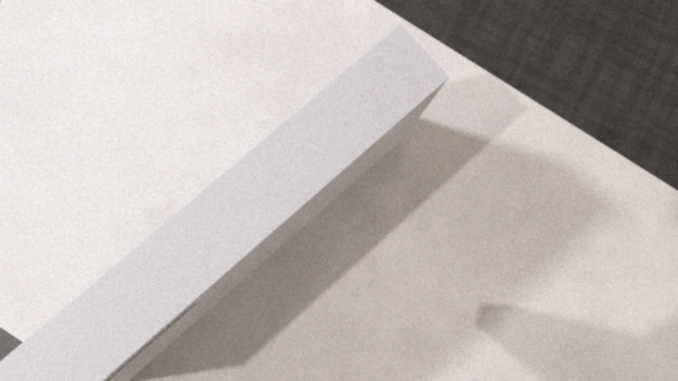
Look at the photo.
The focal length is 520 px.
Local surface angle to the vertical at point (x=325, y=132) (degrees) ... 90
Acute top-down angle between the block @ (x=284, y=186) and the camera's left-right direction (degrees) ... 42
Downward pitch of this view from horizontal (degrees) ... 83
